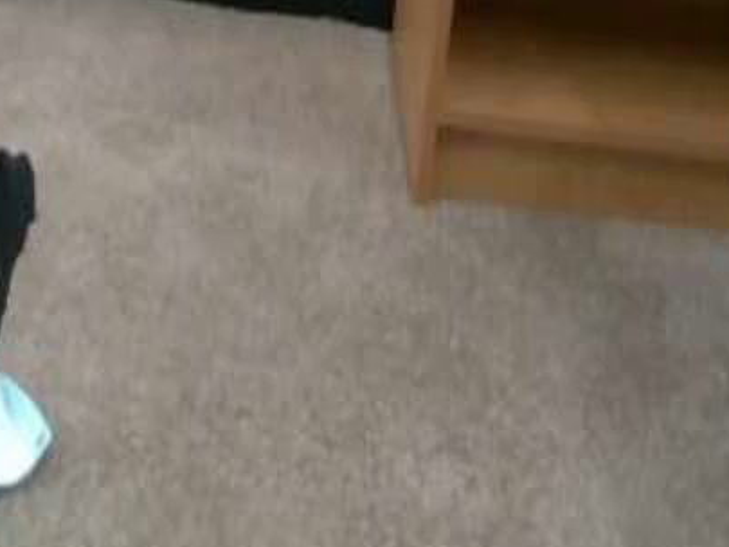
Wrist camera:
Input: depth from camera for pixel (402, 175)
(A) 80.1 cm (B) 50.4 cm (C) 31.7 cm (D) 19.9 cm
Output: (A)
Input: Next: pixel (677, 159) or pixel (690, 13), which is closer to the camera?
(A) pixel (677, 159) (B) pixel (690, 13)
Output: (A)
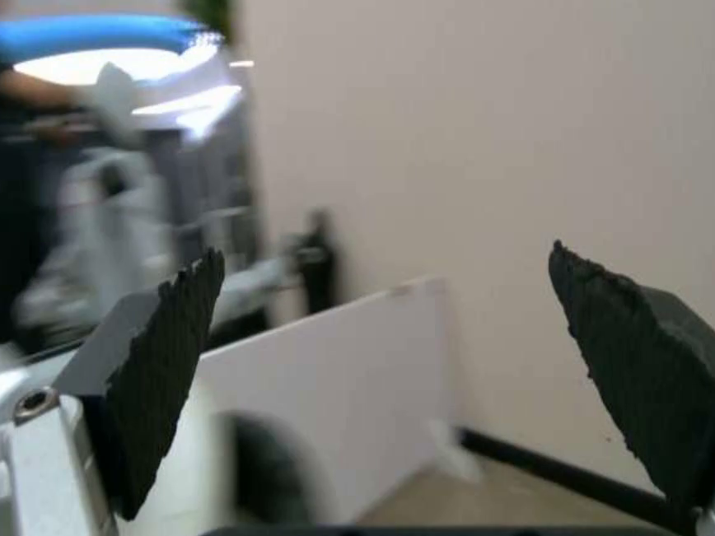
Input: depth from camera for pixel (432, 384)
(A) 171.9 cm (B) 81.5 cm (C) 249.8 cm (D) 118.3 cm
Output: (D)
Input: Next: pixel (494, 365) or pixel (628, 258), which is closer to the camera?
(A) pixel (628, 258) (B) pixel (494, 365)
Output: (A)
